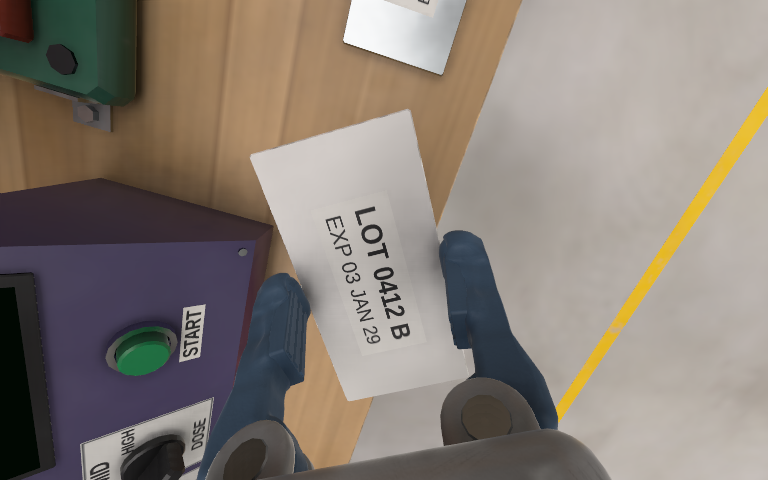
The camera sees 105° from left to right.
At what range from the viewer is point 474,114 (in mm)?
181

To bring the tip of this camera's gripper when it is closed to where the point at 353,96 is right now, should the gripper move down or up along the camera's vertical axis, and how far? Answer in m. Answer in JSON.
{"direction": "up", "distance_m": 0.101}

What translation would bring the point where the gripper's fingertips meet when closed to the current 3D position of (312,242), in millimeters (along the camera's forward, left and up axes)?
(-4, 23, 14)

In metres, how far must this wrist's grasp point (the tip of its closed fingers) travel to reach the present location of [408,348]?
0.040

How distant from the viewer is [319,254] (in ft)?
0.391

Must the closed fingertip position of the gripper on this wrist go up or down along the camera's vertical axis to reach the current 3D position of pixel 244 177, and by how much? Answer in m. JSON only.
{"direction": "up", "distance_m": 0.056}

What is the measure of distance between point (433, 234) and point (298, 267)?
0.184ft

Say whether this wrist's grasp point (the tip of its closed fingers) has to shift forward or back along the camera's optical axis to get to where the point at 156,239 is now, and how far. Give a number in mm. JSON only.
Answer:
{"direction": "forward", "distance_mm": 26}

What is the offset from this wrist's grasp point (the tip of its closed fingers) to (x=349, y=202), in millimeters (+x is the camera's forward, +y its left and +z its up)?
(-10, 8, 29)

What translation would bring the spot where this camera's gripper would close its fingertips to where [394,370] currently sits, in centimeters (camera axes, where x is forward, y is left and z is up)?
(1.6, -1.0, -4.6)

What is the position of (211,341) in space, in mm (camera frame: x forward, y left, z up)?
(189, 110, -65)

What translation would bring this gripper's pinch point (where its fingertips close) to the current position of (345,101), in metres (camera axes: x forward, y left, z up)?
(0.058, 0.018, 0.098)

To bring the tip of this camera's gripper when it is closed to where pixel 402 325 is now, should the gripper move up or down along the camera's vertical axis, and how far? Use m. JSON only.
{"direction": "down", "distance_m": 0.023}

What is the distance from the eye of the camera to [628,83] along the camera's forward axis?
3.194 feet

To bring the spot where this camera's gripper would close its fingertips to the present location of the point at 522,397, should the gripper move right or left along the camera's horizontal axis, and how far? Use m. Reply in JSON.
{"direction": "right", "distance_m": 0.033}

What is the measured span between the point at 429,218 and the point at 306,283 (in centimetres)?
5.7

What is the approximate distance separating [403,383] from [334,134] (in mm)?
114

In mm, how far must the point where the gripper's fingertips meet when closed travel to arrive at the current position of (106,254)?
121

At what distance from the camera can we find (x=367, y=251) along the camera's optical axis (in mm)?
118

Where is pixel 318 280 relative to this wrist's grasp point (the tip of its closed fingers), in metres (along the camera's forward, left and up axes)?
(0.001, 0.022, -0.002)
